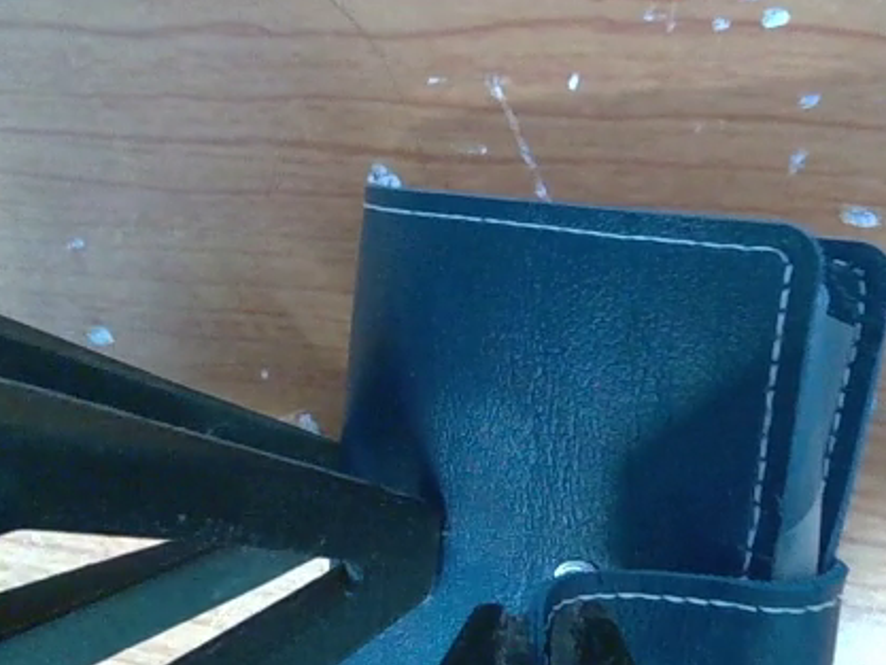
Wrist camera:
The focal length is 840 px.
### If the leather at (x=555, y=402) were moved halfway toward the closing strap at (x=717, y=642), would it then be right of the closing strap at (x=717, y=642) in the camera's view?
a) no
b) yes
a

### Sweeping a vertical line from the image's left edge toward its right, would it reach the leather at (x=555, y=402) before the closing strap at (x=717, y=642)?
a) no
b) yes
b

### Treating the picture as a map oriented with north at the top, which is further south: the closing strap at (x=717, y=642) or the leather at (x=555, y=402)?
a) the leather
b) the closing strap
b

